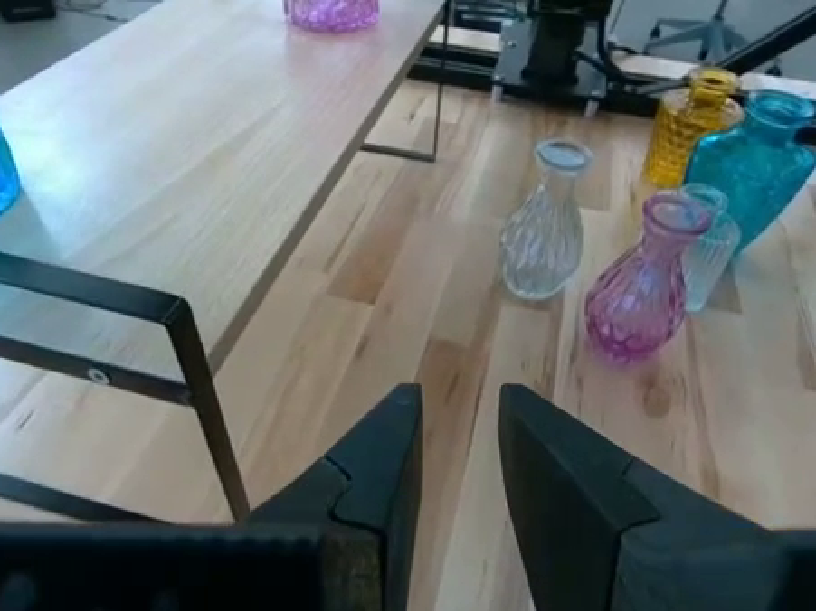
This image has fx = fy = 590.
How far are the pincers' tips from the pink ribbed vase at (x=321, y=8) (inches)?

14.8 inches.

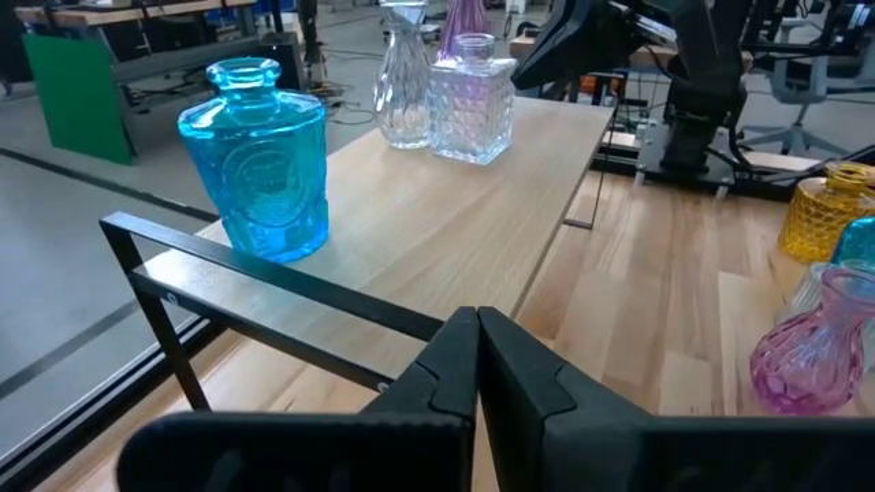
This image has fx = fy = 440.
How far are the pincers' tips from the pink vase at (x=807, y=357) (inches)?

12.3 inches.

